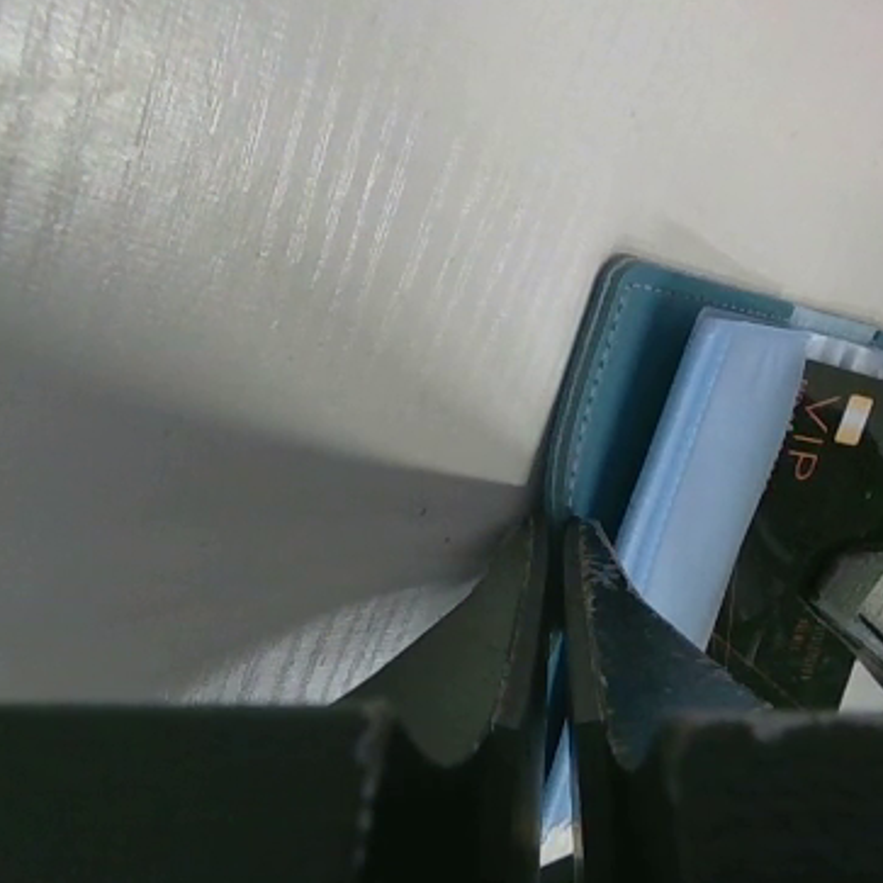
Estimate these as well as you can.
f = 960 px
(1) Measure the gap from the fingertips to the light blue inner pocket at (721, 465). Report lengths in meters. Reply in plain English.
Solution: From the fingertips, the distance to the light blue inner pocket at (721, 465) comes to 0.044 meters.
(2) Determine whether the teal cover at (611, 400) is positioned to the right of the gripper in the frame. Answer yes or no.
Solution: yes
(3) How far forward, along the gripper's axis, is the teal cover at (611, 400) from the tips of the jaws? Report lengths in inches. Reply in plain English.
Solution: The remaining forward travel before the fingers are even with the teal cover at (611, 400) is 0.7 inches.
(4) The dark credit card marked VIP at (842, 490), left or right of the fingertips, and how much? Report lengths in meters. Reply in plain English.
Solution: The TCP must translate sideways to align with the dark credit card marked VIP at (842, 490), by 0.071 meters to the right.
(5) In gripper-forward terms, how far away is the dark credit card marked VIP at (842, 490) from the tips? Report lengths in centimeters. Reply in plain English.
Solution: Counting only the direction the gripper points, the dark credit card marked VIP at (842, 490) is ahead of the jaw tips by 4.5 centimeters.
